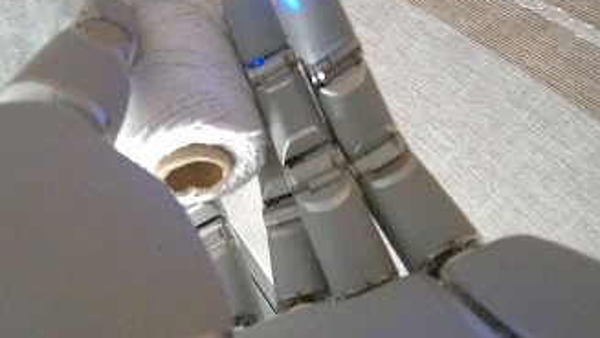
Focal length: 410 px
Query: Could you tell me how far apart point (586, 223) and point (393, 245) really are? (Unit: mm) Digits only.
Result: 436
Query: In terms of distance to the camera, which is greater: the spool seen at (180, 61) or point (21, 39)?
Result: point (21, 39)
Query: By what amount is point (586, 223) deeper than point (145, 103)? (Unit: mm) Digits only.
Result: 355
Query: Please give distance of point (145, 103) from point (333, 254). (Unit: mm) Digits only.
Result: 62
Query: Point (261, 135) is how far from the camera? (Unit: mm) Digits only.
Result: 118
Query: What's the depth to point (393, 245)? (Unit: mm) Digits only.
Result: 109
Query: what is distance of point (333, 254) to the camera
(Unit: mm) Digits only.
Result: 107
